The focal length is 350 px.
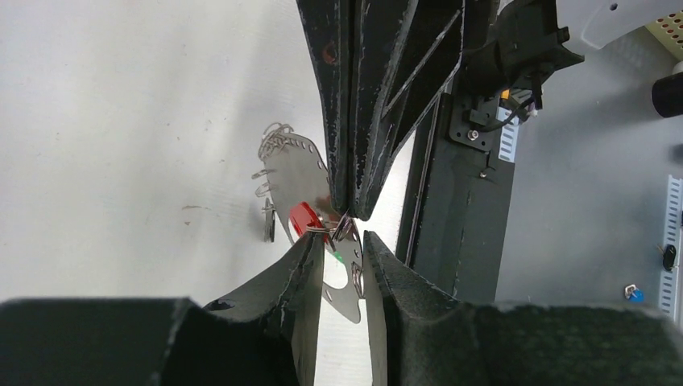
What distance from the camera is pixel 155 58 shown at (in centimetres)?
35.0

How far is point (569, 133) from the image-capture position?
20.90 inches

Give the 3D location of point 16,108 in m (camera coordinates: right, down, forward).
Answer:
(-0.296, -0.079, 0.310)

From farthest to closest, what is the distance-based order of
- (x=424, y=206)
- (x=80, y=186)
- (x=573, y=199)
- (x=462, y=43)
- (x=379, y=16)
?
(x=573, y=199)
(x=424, y=206)
(x=80, y=186)
(x=462, y=43)
(x=379, y=16)

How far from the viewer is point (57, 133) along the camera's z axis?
1.046ft

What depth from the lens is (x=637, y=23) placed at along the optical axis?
0.994 feet

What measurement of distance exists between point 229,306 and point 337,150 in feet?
0.206

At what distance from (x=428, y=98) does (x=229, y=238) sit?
0.927ft

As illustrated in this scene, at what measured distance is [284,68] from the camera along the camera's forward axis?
15.42 inches

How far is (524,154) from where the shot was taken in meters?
0.499

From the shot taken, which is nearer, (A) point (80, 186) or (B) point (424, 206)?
(A) point (80, 186)

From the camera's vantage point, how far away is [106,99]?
333 mm

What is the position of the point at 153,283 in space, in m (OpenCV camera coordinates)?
(-0.186, 0.085, 0.336)

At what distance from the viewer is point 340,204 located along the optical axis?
12.5 cm

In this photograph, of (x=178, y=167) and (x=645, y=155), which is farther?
(x=645, y=155)

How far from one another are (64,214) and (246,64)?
0.228m

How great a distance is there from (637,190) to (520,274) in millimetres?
285
